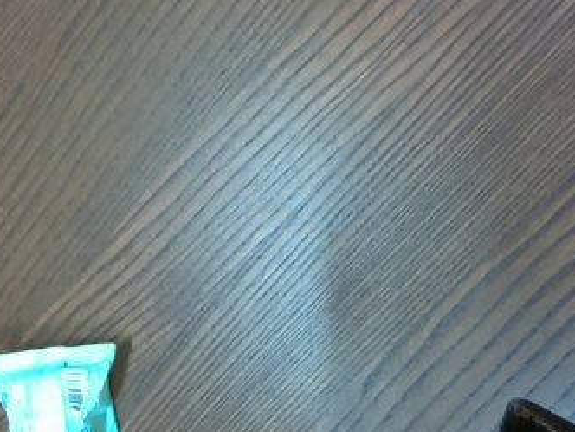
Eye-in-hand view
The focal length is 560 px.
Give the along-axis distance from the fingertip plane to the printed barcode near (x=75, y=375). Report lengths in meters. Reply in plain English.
The axial distance from the jaws to the printed barcode near (x=75, y=375) is 0.191 meters.
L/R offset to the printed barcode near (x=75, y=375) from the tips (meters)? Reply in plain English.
I need to move sideways to line up with the printed barcode near (x=75, y=375), and the move is 0.087 meters to the left.
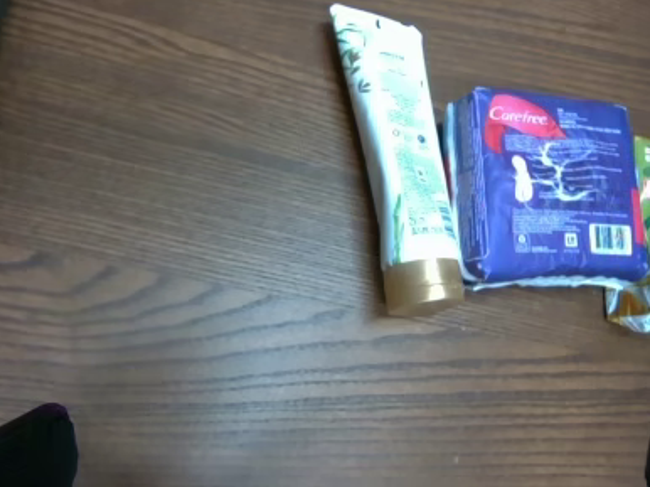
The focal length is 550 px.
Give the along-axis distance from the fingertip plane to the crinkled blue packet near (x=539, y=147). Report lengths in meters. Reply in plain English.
The axial distance from the jaws to the crinkled blue packet near (x=539, y=147) is 0.268 meters.
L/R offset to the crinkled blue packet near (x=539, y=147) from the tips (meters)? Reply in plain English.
I need to move sideways to line up with the crinkled blue packet near (x=539, y=147), and the move is 0.119 meters to the right.
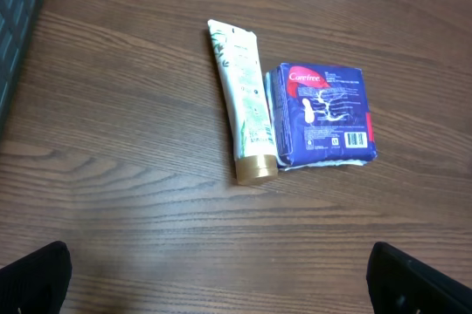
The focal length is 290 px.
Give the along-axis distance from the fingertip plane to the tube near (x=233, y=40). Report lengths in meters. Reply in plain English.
The axial distance from the jaws to the tube near (x=233, y=40) is 0.317 meters.
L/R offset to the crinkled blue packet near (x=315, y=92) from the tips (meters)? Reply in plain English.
I need to move sideways to line up with the crinkled blue packet near (x=315, y=92), and the move is 0.120 meters to the right.
